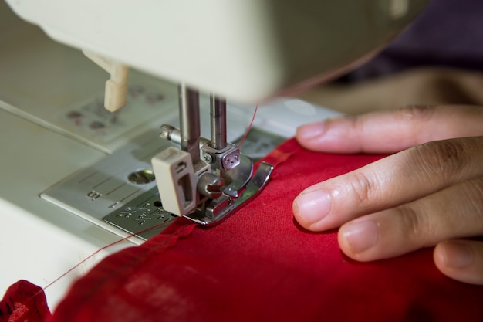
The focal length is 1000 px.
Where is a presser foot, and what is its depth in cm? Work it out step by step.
Pixel: (231, 201)
Edges: (198, 223), (269, 164)
Size in the image = √((269 - 198)² + (223 - 164)²) = 92 px
Physical size ≈ 3.0 cm
Distance = focal length · physical size / size in the image = 1000 · 3.0 / 92 = 32.6 cm
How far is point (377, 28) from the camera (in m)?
0.276
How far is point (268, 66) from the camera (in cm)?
25.1
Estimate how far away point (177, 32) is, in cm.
25.7
